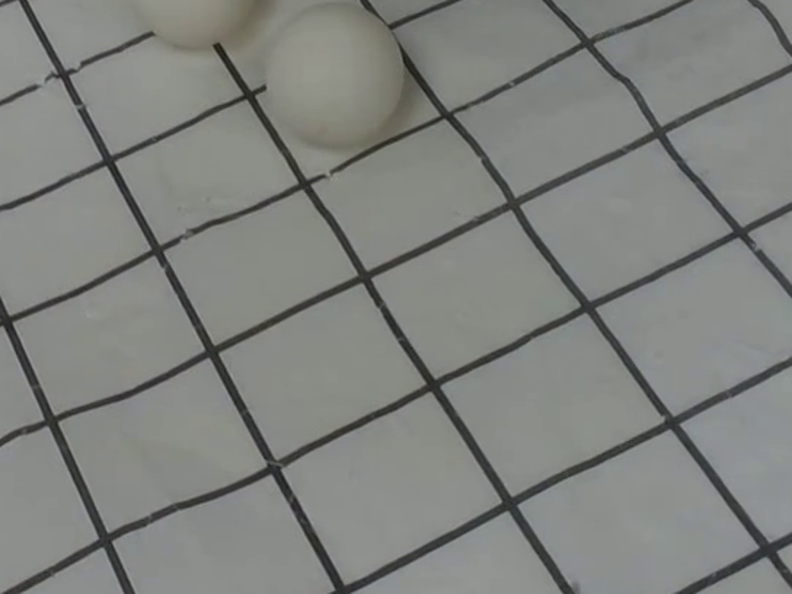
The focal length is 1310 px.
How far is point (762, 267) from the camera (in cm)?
36.0
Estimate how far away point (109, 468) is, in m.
0.353
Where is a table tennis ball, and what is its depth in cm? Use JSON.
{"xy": [334, 60], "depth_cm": 37.3}
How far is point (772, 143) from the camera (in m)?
0.378
